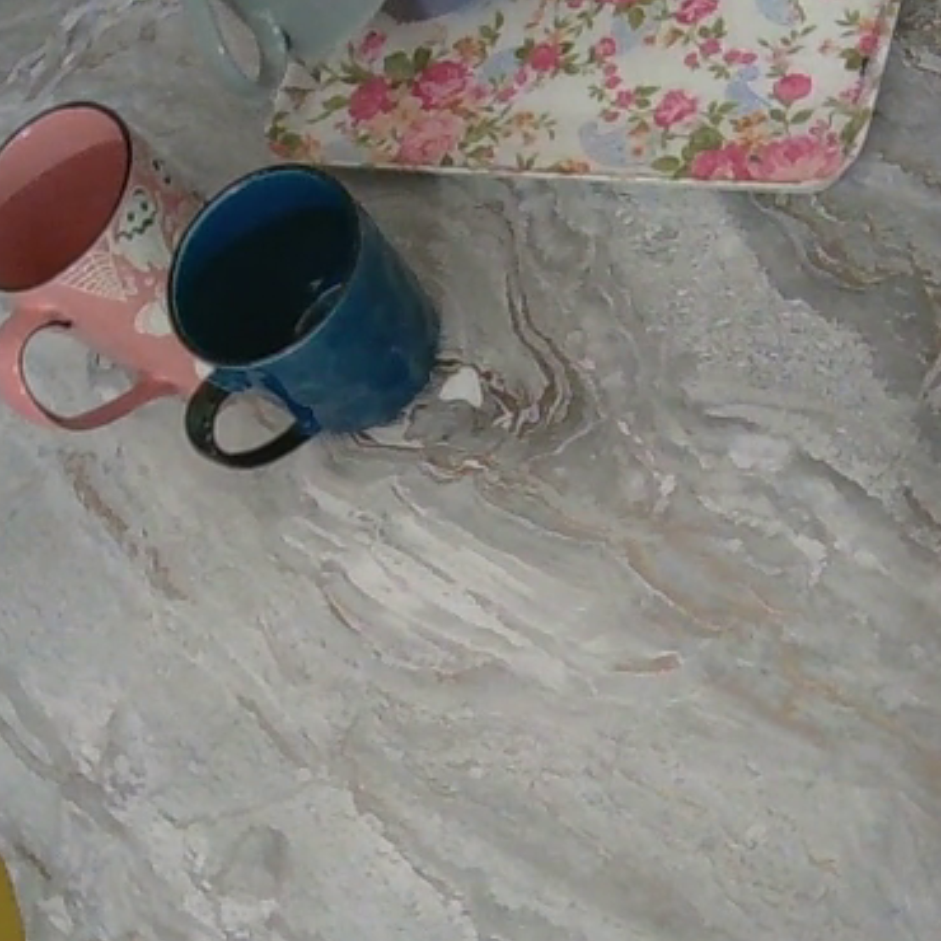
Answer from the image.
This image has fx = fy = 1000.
Query: Suppose you trimmed away the left half of the picture. Would most of the red mug @ x=77, y=212 remain?
Result: no
Query: If a finger tracing straight across the picture must touch the red mug @ x=77, y=212 before the blue mug @ x=293, y=298, does it start from the left or right?
Result: left
Query: Nudging the flowered tray @ x=700, y=69 so it sits further from the image's vertical centre line means moving it which way, left or right?
Result: right
